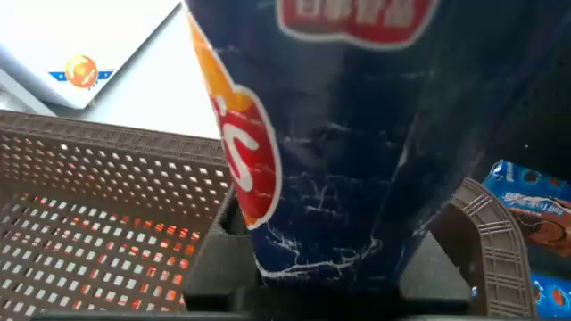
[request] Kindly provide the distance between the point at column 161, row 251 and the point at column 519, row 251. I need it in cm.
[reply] Looks like 22.9 centimetres.
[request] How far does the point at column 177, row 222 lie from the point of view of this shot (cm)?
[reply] 23.8 centimetres or so.
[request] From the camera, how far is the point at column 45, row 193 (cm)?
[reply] Estimated at 26.6 centimetres.
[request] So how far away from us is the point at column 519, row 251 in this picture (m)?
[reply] 0.134 metres or so.
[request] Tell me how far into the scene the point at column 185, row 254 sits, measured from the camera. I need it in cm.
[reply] I'd estimate 22.9 centimetres.
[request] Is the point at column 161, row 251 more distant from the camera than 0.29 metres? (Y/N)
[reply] N
